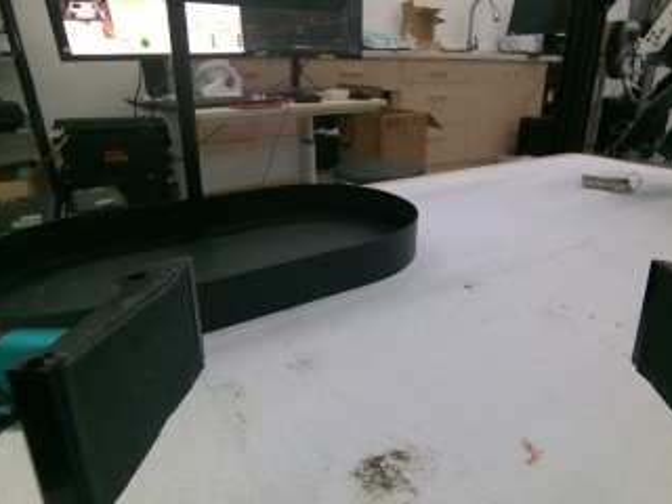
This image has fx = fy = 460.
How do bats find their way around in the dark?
Many bats make high-pitched sounds and listen for the echoes.
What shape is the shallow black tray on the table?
A long oval with rounded ends
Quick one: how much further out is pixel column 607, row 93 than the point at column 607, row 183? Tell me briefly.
Pixel column 607, row 93 is farther by 3.14 metres.
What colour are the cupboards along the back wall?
Light tan
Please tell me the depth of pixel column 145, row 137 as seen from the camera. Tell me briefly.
Depth: 2.40 metres.
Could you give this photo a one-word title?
Workshop
